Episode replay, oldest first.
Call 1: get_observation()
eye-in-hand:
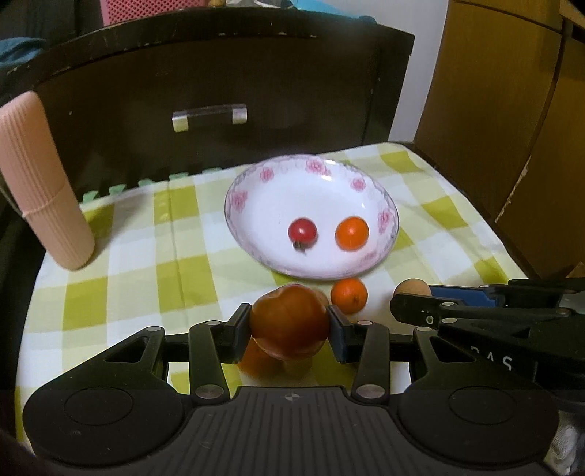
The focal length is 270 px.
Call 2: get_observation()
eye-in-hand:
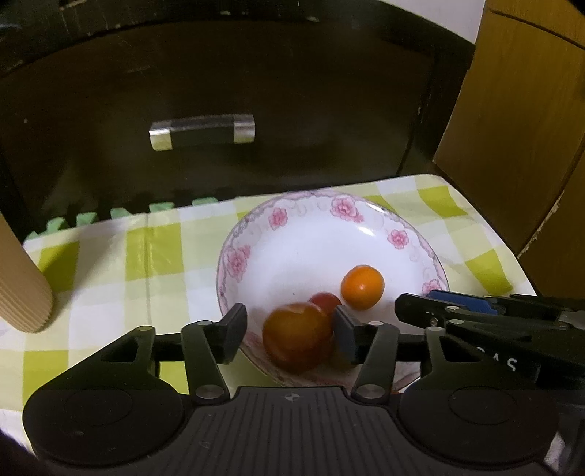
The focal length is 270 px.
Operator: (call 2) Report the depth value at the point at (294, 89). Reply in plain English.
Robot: The estimated depth of the point at (294, 89) from the camera is 0.212 m.
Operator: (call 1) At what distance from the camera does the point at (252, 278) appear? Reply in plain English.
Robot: The camera sees the point at (252, 278) at a depth of 0.257 m.
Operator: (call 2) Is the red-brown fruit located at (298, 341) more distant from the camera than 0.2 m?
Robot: nope
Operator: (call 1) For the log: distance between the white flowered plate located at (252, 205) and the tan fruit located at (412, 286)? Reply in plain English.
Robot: A straight line from the white flowered plate located at (252, 205) to the tan fruit located at (412, 286) would be 0.197 m long.
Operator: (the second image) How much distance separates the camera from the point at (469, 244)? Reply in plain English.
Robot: From where the picture was taken, the point at (469, 244) is about 0.274 m away.
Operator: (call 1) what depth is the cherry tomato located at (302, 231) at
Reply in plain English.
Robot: The picture puts the cherry tomato located at (302, 231) at a depth of 0.264 m.
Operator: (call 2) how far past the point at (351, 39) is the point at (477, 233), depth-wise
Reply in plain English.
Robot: Seen from the camera, the point at (477, 233) lies further off than the point at (351, 39) by about 0.100 m.
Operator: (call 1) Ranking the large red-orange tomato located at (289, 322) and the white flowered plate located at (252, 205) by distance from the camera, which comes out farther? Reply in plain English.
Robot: From the camera's viewpoint, the farther of the large red-orange tomato located at (289, 322) and the white flowered plate located at (252, 205) is the white flowered plate.
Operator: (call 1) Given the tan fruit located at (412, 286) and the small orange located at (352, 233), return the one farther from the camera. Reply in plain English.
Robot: Looking at the tan fruit located at (412, 286) and the small orange located at (352, 233), the one further back is the small orange.
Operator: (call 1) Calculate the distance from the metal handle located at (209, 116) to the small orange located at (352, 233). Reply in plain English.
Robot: As the crow flies, the metal handle located at (209, 116) to the small orange located at (352, 233) is 0.211 m.
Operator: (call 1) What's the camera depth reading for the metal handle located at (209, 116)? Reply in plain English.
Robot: The metal handle located at (209, 116) lies at roughly 0.287 m from the camera.
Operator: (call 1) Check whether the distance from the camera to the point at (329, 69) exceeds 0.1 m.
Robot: yep
